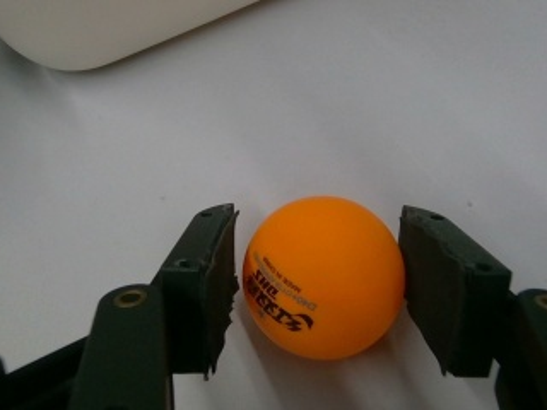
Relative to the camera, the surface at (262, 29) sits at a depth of 174 mm.
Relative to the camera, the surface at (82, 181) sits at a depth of 141 mm.
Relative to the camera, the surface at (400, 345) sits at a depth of 105 mm.
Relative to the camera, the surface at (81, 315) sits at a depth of 117 mm.
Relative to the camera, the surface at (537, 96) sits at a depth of 142 mm.
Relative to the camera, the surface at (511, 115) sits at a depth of 139 mm.
